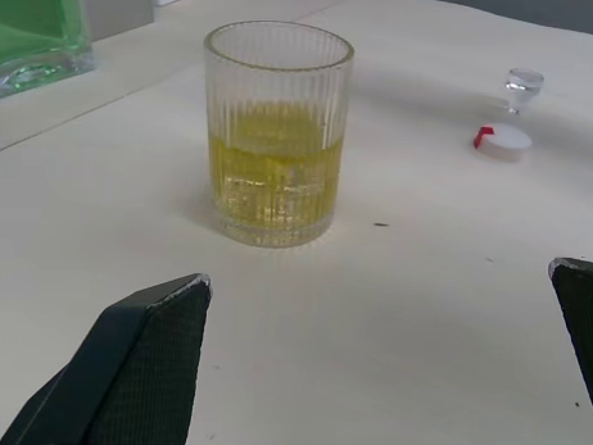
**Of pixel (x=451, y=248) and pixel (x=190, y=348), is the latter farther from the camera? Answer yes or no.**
no

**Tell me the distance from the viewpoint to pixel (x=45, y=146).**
33.4 cm, roughly.

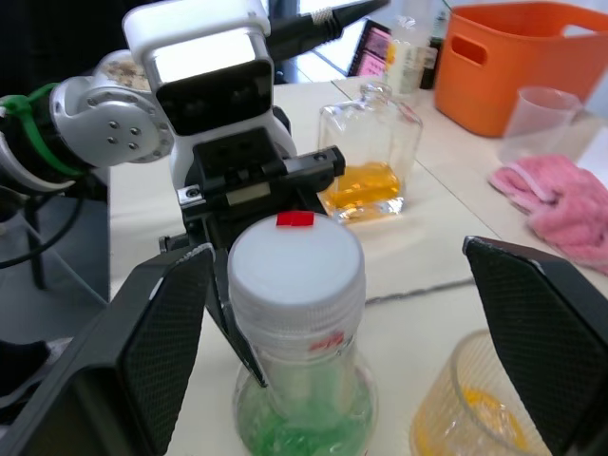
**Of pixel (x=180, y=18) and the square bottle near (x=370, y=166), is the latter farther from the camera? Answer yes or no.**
yes

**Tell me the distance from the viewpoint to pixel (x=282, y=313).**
9.0 cm, roughly.

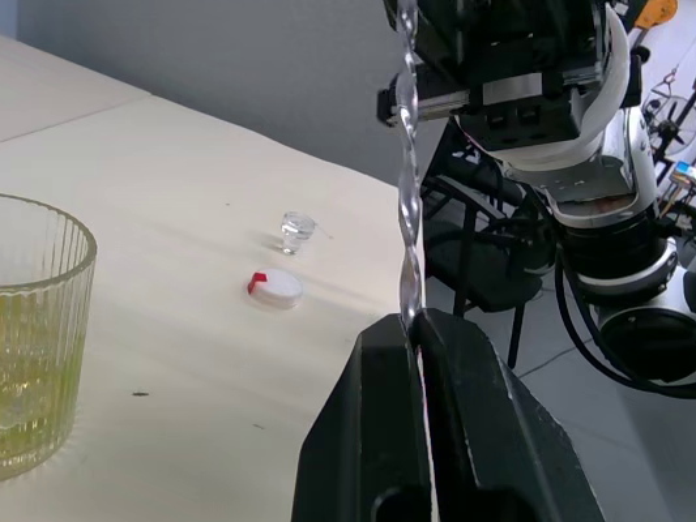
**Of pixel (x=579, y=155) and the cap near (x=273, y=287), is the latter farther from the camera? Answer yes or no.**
yes

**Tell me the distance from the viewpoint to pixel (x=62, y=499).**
20.9 cm, roughly.

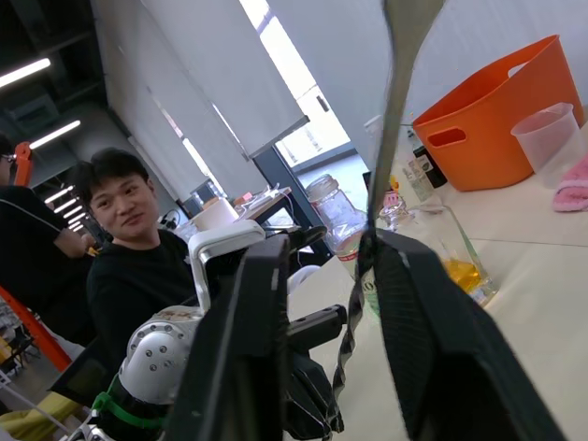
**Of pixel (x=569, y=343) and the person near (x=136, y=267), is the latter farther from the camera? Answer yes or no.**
yes

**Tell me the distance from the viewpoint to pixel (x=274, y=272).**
7.1 cm, roughly.

